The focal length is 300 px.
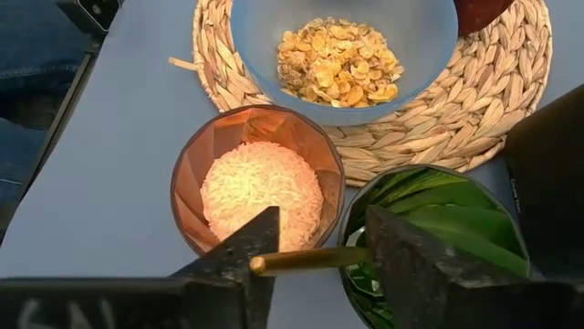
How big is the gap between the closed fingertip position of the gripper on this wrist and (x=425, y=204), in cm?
7.9

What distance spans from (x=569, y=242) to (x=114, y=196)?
0.347m

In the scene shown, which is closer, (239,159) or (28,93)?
(239,159)

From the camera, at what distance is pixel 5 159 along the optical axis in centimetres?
36.2

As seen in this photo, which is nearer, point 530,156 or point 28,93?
point 530,156

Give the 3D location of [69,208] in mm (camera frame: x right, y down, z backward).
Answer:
(-199, 38, -260)

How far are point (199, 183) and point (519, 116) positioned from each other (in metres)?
0.283

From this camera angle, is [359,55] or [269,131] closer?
[269,131]

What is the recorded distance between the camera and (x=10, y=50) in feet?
1.316

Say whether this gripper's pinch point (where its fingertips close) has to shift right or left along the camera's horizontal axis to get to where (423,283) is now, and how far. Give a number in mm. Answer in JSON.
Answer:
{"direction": "right", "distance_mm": 20}

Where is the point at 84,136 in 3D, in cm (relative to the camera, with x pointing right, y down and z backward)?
(-20.0, -2.8, -27.9)

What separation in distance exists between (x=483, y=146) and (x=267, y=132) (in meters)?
0.199

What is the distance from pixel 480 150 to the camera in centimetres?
25.8

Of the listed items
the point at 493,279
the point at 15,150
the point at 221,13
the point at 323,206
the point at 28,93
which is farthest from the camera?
the point at 28,93

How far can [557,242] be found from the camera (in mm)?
196

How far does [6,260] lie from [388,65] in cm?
37.0

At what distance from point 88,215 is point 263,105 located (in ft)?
0.665

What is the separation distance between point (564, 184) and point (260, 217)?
212mm

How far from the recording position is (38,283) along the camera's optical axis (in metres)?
0.035

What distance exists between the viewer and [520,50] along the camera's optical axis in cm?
28.9

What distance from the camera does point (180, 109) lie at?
0.928 ft

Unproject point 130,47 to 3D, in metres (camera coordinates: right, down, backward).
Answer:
(-0.172, -0.125, -0.308)

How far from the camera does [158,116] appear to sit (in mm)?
283

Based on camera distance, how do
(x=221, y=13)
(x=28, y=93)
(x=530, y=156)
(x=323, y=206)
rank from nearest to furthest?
(x=323, y=206) < (x=530, y=156) < (x=221, y=13) < (x=28, y=93)

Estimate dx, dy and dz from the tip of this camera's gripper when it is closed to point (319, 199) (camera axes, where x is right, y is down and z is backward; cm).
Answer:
(0.5, 0.1, -6.5)

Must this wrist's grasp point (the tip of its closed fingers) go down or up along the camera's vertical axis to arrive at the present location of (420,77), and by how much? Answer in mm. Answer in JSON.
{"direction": "up", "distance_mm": 87}

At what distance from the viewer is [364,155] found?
0.255m
